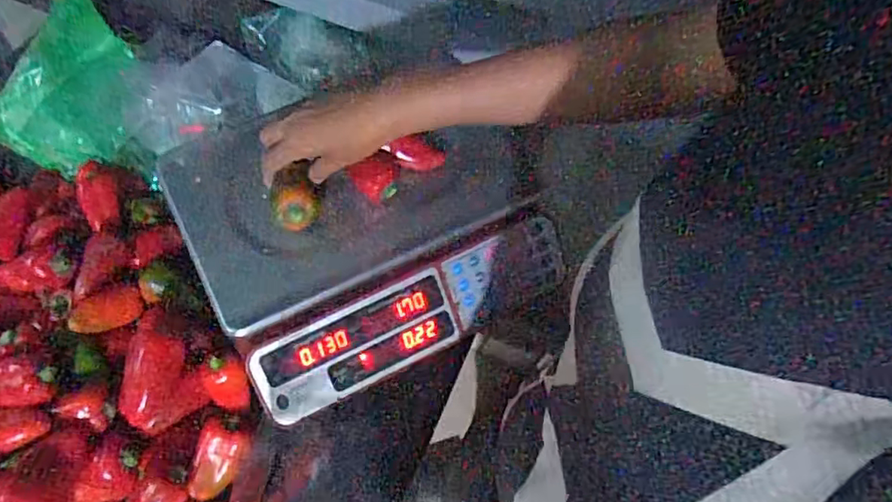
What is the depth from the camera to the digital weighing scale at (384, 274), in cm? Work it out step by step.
Edge pixels: (205, 295), (522, 137)
Actual size across the view ≈ 37.2 cm
Apparent size = √((522 − 205)² + (295 − 137)²) = 354 px
Focal length ≈ 580 px
Depth = focal length × actual size ÷ apparent size = 580 × 37.2 ÷ 354 = 60.9 cm
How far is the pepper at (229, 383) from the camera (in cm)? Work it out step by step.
Edge pixels: (230, 355), (229, 411)
Actual size across the view ≈ 5.5 cm
Apparent size = √((230 − 229)² + (411 − 355)²) = 56 px
Depth = focal length × actual size ÷ apparent size = 580 × 5.5 ÷ 56 = 57.0 cm
